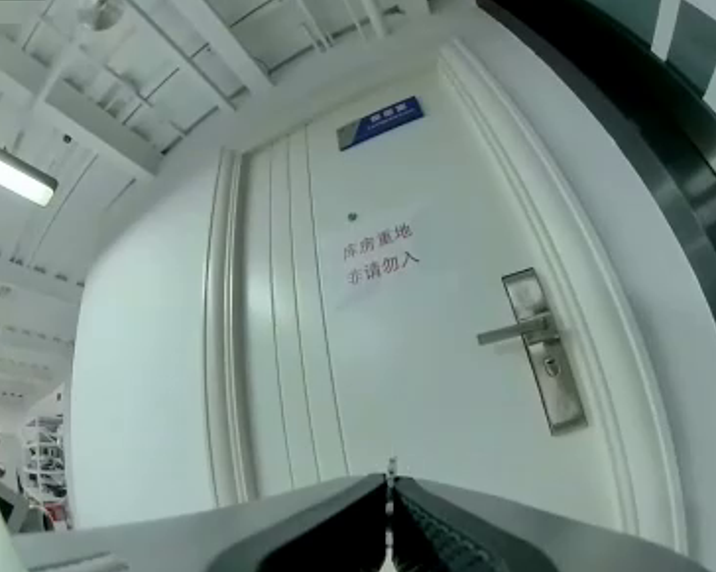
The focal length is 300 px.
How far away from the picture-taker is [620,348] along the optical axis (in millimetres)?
390

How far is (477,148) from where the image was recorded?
724mm

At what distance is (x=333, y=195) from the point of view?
88.5 centimetres

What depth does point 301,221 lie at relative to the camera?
0.909 meters

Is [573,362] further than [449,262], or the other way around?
[449,262]

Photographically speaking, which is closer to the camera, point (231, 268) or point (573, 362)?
point (573, 362)

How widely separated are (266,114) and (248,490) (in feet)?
4.485

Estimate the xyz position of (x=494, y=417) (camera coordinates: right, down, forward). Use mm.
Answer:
(259, 250, 492)

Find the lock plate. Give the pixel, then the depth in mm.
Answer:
(539, 348), 488 mm

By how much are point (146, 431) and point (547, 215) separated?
1.385 metres

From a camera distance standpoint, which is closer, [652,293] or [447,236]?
[652,293]

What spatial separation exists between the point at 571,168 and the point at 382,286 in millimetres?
517

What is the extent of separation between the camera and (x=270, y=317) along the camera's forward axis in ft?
2.746

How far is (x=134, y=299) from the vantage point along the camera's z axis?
1209 millimetres

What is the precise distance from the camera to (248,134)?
1.205 m

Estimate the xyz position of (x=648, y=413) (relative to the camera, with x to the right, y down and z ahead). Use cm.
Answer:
(48.4, 20.1, 32.7)

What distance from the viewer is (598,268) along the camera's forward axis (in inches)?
17.70

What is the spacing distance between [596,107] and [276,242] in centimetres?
95.4
